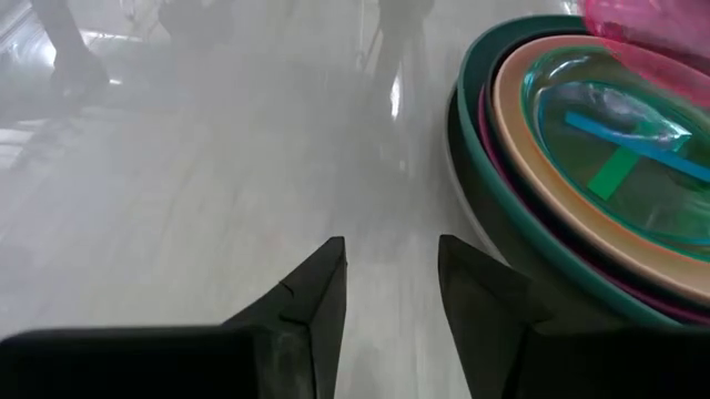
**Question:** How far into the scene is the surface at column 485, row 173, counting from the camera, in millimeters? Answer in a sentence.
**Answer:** In this image, the depth of the surface at column 485, row 173 is roughly 183 millimeters.

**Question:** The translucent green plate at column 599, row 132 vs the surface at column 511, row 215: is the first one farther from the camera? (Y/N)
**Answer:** Y

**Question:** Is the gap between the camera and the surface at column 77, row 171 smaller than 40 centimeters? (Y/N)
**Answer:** Y

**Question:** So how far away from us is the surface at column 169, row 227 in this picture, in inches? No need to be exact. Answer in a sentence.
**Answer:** Measured from the camera, the surface at column 169, row 227 is 7 inches away.

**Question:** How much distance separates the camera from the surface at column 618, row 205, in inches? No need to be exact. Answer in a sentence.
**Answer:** The surface at column 618, row 205 has a depth from the camera of 8 inches.

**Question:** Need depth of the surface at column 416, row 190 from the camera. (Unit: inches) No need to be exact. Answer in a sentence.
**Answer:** From the lens, the surface at column 416, row 190 is about 9 inches away.

